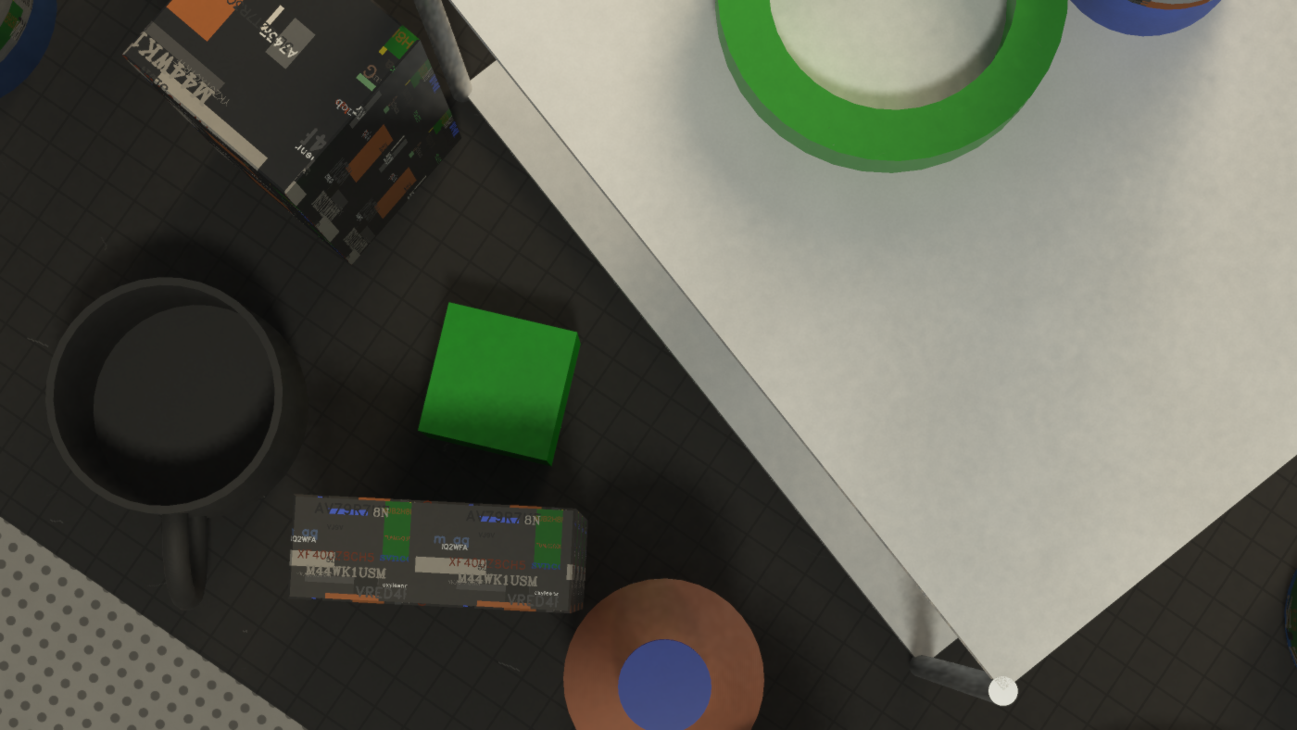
Of the point at (x=387, y=195) and the bottle at pixel (x=663, y=661), the lower depth value goes to the bottle at pixel (x=663, y=661).
The depth at the point at (x=661, y=280) is 43 inches.
The distance from the camera to the cube at pixel (x=499, y=383) is 41 inches.
From the viewpoint of this photo, the box at pixel (x=306, y=104) is 36 inches away.
